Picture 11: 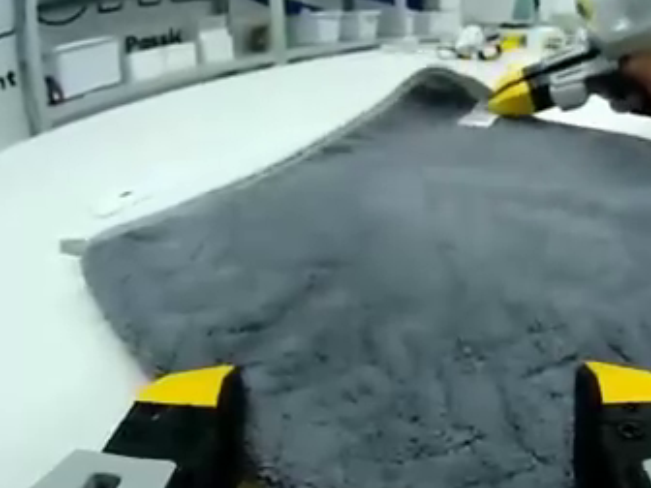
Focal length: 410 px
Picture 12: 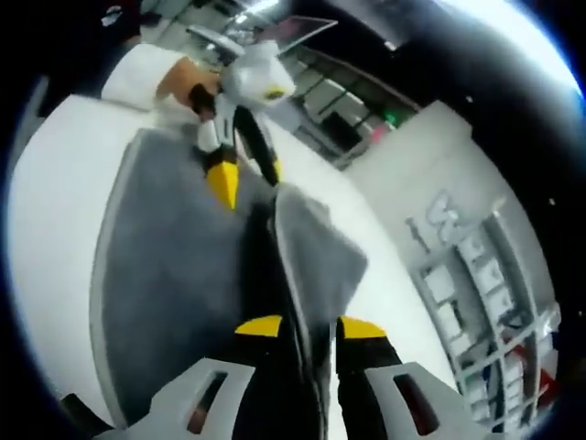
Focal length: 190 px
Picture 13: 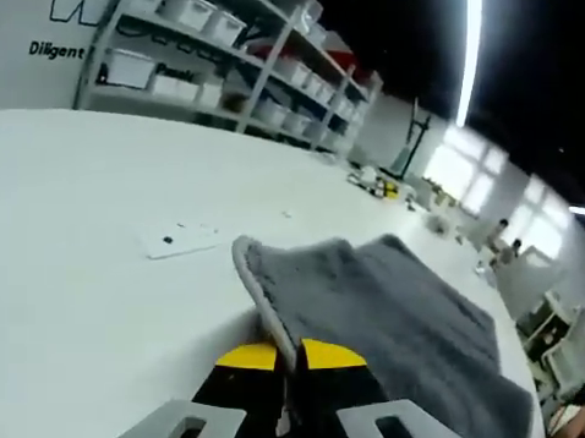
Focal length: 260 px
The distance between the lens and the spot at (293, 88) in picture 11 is 68 centimetres.
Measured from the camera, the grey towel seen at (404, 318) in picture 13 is 28 centimetres away.
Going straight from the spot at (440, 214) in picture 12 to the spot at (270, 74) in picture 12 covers 261 centimetres.
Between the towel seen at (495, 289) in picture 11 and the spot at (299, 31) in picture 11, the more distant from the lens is the spot at (299, 31) in picture 11.
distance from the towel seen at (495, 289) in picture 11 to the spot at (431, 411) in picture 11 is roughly 6 centimetres
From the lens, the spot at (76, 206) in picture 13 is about 20 centimetres away.
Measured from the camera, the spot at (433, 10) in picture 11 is 391 centimetres away.
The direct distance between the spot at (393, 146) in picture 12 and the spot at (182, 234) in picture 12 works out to 272 centimetres.
